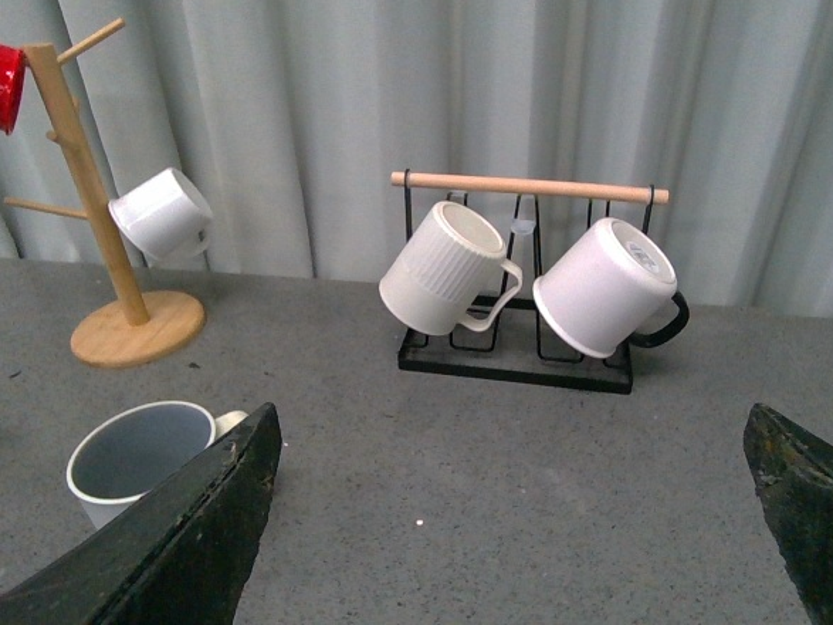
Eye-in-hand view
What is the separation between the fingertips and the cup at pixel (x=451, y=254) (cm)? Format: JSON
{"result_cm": 37.5}
